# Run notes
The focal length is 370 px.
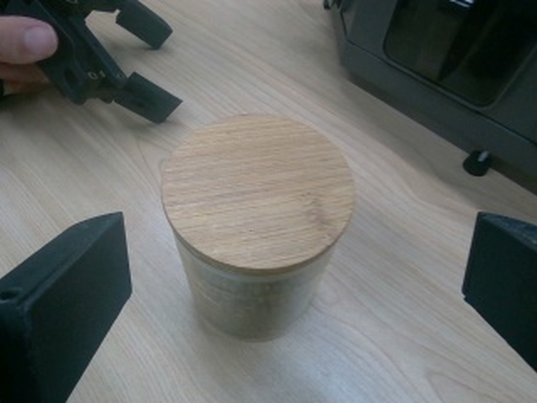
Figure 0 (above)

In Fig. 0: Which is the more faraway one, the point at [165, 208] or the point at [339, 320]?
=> the point at [339, 320]
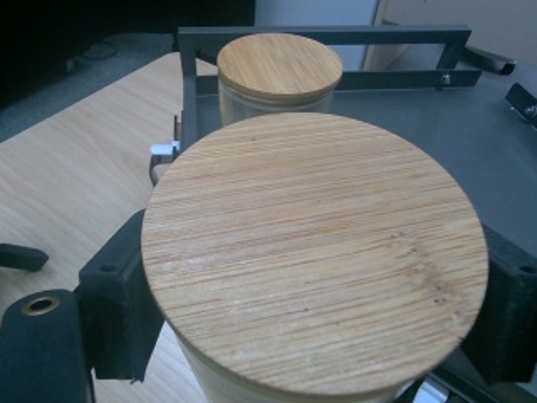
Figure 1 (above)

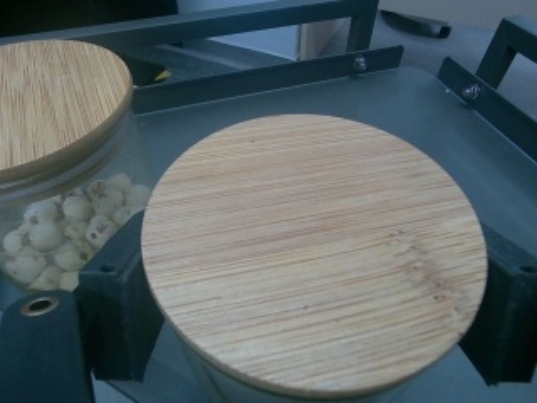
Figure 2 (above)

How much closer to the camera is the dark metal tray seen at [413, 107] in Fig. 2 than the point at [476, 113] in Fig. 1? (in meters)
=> 0.069 m
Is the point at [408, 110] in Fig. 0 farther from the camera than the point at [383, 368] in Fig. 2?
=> yes
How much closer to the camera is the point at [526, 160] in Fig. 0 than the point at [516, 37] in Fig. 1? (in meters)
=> 1.024 m
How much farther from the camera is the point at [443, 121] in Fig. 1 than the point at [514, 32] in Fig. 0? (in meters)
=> 0.111 m
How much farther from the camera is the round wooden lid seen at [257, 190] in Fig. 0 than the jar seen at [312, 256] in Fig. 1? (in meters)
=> 0.059 m
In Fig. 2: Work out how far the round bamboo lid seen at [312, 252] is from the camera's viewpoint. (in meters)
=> 0.055 m
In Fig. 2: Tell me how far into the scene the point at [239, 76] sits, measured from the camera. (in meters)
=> 0.226 m
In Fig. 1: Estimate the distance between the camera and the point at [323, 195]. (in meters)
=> 0.065 m
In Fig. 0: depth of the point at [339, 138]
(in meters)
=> 0.252 m
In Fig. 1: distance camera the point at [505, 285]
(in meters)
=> 0.065 m
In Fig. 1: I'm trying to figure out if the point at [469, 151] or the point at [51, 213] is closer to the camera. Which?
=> the point at [469, 151]
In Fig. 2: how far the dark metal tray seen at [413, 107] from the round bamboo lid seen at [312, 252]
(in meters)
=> 0.200 m
